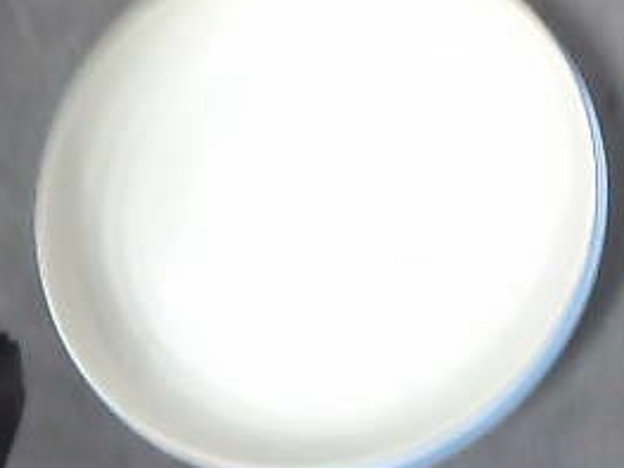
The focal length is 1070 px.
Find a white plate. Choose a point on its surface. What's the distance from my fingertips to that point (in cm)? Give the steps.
Where the fingertips would meet: at (421, 365), depth ≈ 12.3 cm
White plate: at (323, 193), depth ≈ 40.5 cm
Forward = object depth - fingertip depth = 40.5 - 12.3 = 28.2 cm
Right of the fingertips ≈ -3.5 cm
Down from the fingertips ≈ 0.3 cm
Straight-line distance = √(forward² + right² + down²) = √(28.2² + (-3.5)² + 0.3²) = 28.4 cm
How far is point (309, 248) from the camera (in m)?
0.398
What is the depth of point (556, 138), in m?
0.382
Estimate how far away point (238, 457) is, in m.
0.360
